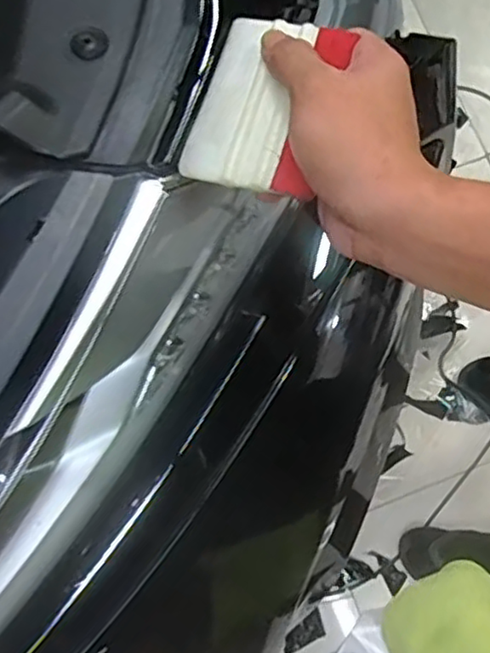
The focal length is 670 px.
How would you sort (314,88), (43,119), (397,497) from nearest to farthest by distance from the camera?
(314,88)
(43,119)
(397,497)

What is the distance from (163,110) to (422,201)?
0.146m

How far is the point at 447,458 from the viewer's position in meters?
1.279

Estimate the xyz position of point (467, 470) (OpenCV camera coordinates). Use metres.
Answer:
(0.437, 0.283, 1.272)

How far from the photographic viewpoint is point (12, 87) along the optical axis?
13.21 inches

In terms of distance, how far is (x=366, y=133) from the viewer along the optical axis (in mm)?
294

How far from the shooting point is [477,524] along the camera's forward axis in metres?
1.253

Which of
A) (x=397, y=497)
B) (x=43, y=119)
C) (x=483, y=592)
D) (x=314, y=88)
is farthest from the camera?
(x=397, y=497)

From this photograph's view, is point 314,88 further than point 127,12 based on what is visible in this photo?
No

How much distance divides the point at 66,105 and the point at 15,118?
0.025 metres

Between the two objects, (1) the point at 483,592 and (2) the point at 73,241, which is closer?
(2) the point at 73,241

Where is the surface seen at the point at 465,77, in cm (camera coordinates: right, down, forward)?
(49.5, -55.9, 142.7)

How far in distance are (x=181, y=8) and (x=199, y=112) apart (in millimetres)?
56

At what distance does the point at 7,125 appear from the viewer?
1.062ft

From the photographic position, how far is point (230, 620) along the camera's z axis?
0.479 m

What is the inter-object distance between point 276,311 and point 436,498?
34.83 inches

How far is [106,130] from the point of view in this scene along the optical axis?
34.1 cm

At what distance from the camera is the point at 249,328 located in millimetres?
512

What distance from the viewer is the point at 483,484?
1.264 m

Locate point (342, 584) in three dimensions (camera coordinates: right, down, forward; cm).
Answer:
(18.9, 49.0, 127.8)

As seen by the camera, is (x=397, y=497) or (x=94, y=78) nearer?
(x=94, y=78)

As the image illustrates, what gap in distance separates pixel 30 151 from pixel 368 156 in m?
0.159

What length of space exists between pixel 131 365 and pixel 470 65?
1.344m
